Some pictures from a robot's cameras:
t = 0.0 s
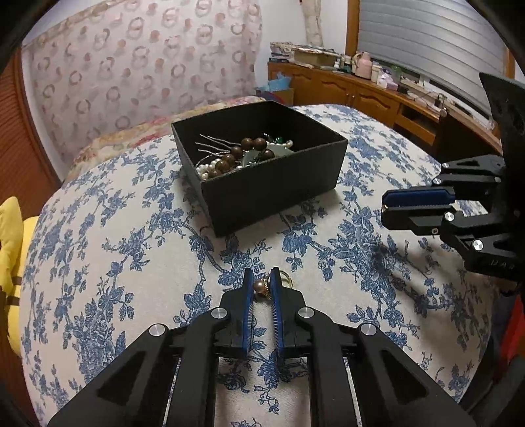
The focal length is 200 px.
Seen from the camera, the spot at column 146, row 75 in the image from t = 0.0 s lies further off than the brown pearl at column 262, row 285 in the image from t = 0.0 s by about 111.1 centimetres.
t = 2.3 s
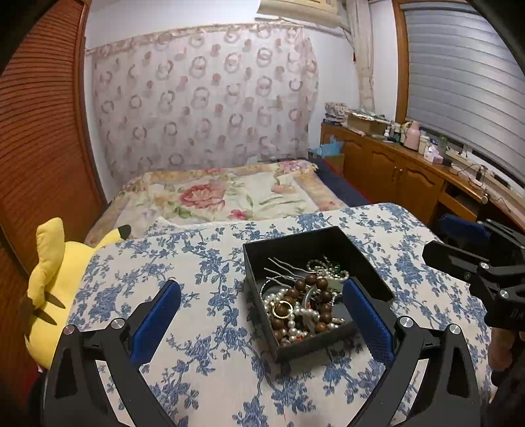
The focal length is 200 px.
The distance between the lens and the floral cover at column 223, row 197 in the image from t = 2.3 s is 103.8 centimetres.
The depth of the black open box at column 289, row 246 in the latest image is 24.9 centimetres.
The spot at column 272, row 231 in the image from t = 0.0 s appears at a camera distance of 16.2 centimetres.
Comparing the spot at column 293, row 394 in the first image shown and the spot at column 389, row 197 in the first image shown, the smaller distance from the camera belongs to the spot at column 293, row 394 in the first image shown.
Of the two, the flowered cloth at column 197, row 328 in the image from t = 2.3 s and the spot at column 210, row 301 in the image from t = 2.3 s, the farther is the spot at column 210, row 301 in the image from t = 2.3 s.
